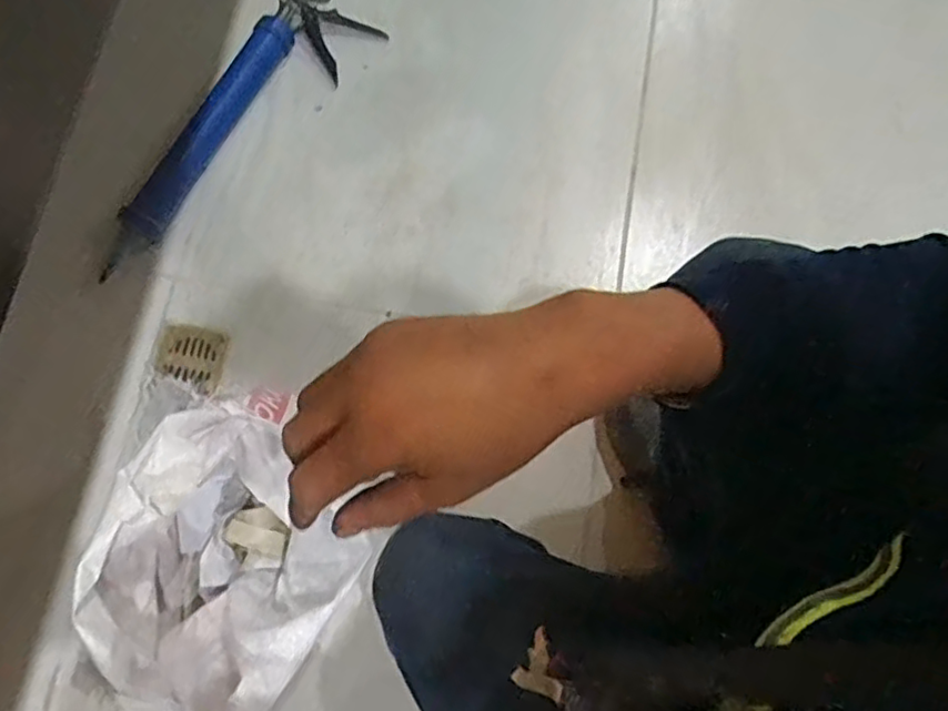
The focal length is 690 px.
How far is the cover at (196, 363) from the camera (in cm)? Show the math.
Opposite edges: (157, 345), (224, 367)
True span ≈ 9.6 cm
Span in the image = sqrt((224 - 157)^2 + (367 - 345)^2) = 71 px
Distance = focal length * true span / span in the image = 690 * 9.6 / 71 = 93.3 cm
